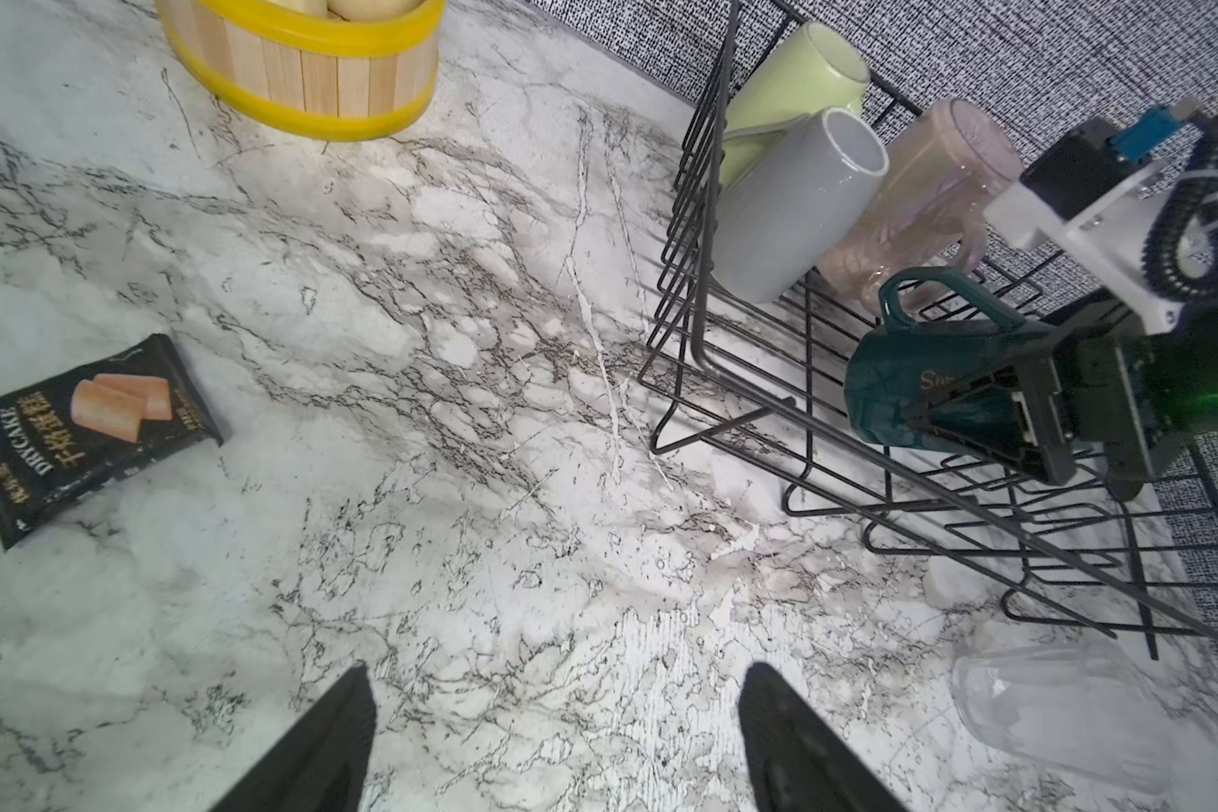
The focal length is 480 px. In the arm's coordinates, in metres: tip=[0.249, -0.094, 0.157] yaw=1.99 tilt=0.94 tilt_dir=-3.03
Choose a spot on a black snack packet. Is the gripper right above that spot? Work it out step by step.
Black snack packet: at (78, 424)
Going straight down, the gripper lands at: (424, 659)
Offset right in the image ≈ -0.143 m
Offset up in the image ≈ 0.079 m
Image right, in the arm's axes = (cos(yaw), sin(yaw)) = (cos(1.99), sin(1.99)) = (-0.407, 0.913)
Image up, in the arm's axes = (-sin(yaw), cos(yaw)) = (-0.913, -0.407)
Move = offset right × image right + offset up × image up = -0.143 × (-0.407, 0.913) + 0.079 × (-0.913, -0.407) = (-0.014, -0.163) m
Goal = tip + move = (0.249, -0.094) + (-0.014, -0.163) = (0.235, -0.257) m
Length of the move = √((-0.014)² + (-0.163)²) = 0.164 m
Lined up (within 0.02 m)? 0.164 ≥ 0.02, so no
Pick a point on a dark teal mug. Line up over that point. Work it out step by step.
Dark teal mug: at (925, 372)
Going straight down, the gripper lands at: (424, 659)
Offset right in the image ≈ 0.249 m
Offset up in the image ≈ 0.138 m
Image right, in the arm's axes = (cos(yaw), sin(yaw)) = (cos(1.99), sin(1.99)) = (-0.407, 0.913)
Image up, in the arm's axes = (-sin(yaw), cos(yaw)) = (-0.913, -0.407)
Move = offset right × image right + offset up × image up = 0.249 × (-0.407, 0.913) + 0.138 × (-0.913, -0.407) = (-0.227, 0.171) m
Goal = tip + move = (0.249, -0.094) + (-0.227, 0.171) = (0.022, 0.077) m
Length of the move = √((-0.227)² + 0.171²) = 0.284 m
Lined up before moving (within 0.02 m)? 0.284 ≥ 0.02, so no
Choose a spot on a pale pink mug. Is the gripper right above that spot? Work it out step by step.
Pale pink mug: at (925, 196)
Going straight down, the gripper lands at: (424, 659)
Offset right in the image ≈ 0.292 m
Offset up in the image ≈ 0.270 m
Image right, in the arm's axes = (cos(yaw), sin(yaw)) = (cos(1.99), sin(1.99)) = (-0.407, 0.913)
Image up, in the arm's axes = (-sin(yaw), cos(yaw)) = (-0.913, -0.407)
Move = offset right × image right + offset up × image up = 0.292 × (-0.407, 0.913) + 0.270 × (-0.913, -0.407) = (-0.365, 0.157) m
Goal = tip + move = (0.249, -0.094) + (-0.365, 0.157) = (-0.116, 0.063) m
Length of the move = √((-0.365)² + 0.157²) = 0.397 m
Lined up (within 0.02 m)? 0.397 ≥ 0.02, so no
